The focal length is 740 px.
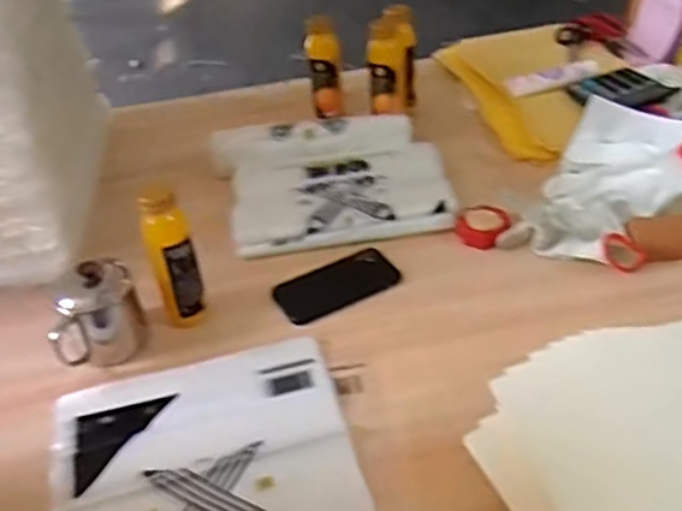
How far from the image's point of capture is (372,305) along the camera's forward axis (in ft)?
2.856

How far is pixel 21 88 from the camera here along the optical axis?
2.575 ft

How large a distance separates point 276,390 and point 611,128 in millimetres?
527

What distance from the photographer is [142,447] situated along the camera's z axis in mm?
729

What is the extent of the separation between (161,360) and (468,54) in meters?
0.807

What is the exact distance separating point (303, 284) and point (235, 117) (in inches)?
16.81

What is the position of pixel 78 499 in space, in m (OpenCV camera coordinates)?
(-0.241, 0.224, 0.683)

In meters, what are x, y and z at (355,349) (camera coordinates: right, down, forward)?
(0.016, 0.103, 0.821)

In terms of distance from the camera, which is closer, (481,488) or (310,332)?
(481,488)

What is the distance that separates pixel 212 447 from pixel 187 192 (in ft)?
1.536

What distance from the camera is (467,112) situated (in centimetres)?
118.7

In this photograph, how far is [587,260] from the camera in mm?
884

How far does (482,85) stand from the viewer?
1.232 metres

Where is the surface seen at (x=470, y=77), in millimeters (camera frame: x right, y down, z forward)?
(220, -301, 1256)

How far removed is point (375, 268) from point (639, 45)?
0.683 meters

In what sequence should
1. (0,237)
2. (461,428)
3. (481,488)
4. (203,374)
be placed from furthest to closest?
1. (0,237)
2. (203,374)
3. (461,428)
4. (481,488)

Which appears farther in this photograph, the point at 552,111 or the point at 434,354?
the point at 552,111

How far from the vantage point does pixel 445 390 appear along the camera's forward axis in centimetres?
75.4

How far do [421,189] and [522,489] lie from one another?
1.496ft

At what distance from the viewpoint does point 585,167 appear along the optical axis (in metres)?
0.940

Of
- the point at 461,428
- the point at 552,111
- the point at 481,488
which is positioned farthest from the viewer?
the point at 552,111

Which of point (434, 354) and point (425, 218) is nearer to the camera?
point (434, 354)

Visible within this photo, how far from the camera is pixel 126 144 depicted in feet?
3.950
